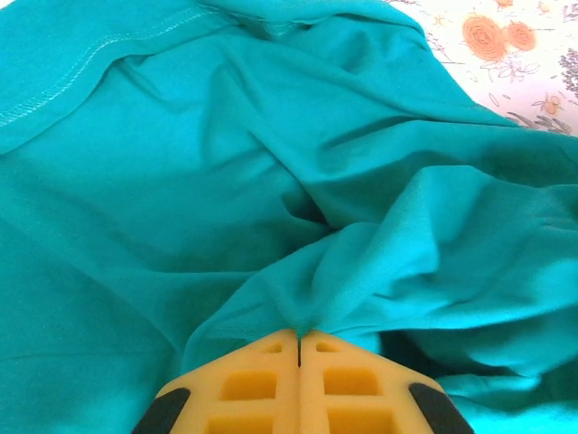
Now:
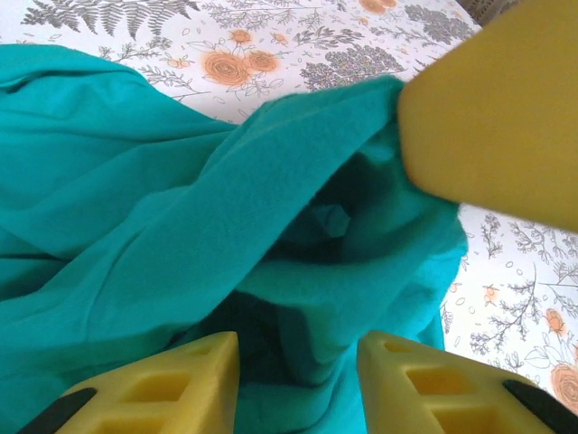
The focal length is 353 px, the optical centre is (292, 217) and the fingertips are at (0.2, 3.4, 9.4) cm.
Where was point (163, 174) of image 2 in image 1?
[430, 161]
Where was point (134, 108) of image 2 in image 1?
[405, 71]
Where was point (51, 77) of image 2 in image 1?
[338, 17]
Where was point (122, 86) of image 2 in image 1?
[401, 43]
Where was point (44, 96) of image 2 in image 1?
[326, 37]
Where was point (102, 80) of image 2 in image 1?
[382, 30]
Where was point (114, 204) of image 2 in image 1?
[388, 183]
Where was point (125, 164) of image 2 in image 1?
[400, 139]
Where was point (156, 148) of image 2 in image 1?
[429, 129]
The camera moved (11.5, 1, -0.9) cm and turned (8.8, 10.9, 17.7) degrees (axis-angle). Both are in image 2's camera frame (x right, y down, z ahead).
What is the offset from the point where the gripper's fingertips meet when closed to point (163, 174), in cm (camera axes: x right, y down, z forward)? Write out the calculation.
Same point in image 1: (430, 161)
Lens distortion: small
Without the rotation = (430, 161) rotated by (-8.8, -10.9, -17.7) degrees = (343, 190)
Disparity in x = 343 - 163 = 180 px
Pixels from centre = 343 - 292 = 51 px
Depth = (focal length * move right - pixels from centre * move ahead) / disparity = (353 * 11.5 - 51 * (-0.9)) / 180 = (4059.5 - (-45.9)) / 180 = 4105.4 / 180 = 22.8 cm
Right of the camera = (x - centre x) * depth / focal length = (163 - 292) * 22.8 / 353 = -8.3 cm
Down from the camera = (y - centre y) * depth / focal length = (174 - 217) * 22.8 / 353 = -2.8 cm
Offset = (right, down, depth) - fingertips = (-8.3, -2.8, 22.8) - (0.2, 3.4, 9.4) = (-8.5, -6.2, 13.4) cm
If I closed now, would that point be between the fingertips? no
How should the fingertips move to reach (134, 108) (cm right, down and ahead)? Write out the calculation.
Same point in image 1: (405, 71)
Lens distortion: small
Without the rotation = (405, 71) rotated by (-8.8, -10.9, -17.7) degrees = (294, 119)
Disparity in x = 294 - 134 = 160 px
Pixels from centre = 294 - 292 = 2 px
Depth = (focal length * move right - pixels from centre * move ahead) / disparity = (353 * 11.5 - 2 * (-0.9)) / 160 = (4059.5 - (-1.8)) / 160 = 4061.3 / 160 = 25.4 cm
Right of the camera: about -11.5 cm
Down from the camera: about -8.0 cm
Offset = (right, down, depth) - fingertips = (-11.5, -8.0, 25.4) - (0.2, 3.4, 9.4) = (-11.7, -11.4, 16.0) cm
If I closed now, would that point be between the fingertips? no
